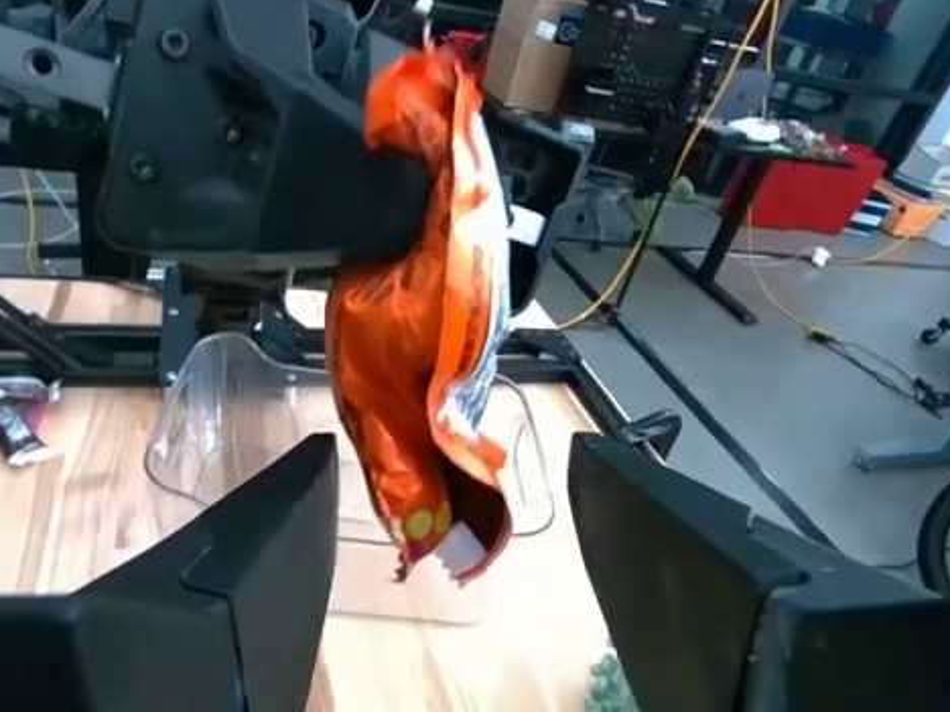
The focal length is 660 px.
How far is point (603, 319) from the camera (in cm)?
280.9
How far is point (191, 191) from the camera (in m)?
0.128
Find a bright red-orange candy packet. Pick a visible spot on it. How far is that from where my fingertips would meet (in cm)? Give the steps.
Where the fingertips would meet: at (467, 459), depth ≈ 10.9 cm
Bright red-orange candy packet: at (427, 329), depth ≈ 9.6 cm
Forward = object depth - fingertip depth = 9.6 - 10.9 = -1.3 cm
Right of the fingertips ≈ -0.7 cm
Down from the fingertips ≈ -2.1 cm
Straight-line distance = sqrt(forward^2 + right^2 + down^2) = sqrt((-1.3)^2 + (-0.7)^2 + (-2.1)^2) = 2.6 cm
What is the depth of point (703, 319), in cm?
297.7
